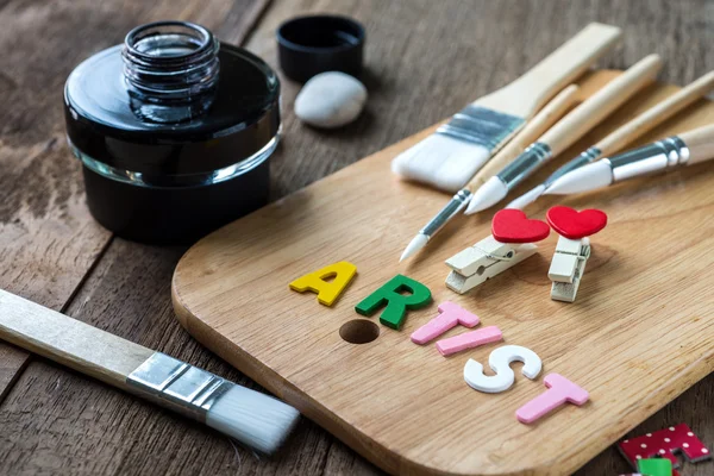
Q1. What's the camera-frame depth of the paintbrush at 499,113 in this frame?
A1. 547 millimeters

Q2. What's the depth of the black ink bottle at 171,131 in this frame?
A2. 470 millimeters

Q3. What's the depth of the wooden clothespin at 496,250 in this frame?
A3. 465 millimeters

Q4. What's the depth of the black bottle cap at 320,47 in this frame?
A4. 631 millimeters

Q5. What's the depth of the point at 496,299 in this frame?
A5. 460 millimeters

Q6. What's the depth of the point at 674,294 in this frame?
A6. 461 millimeters

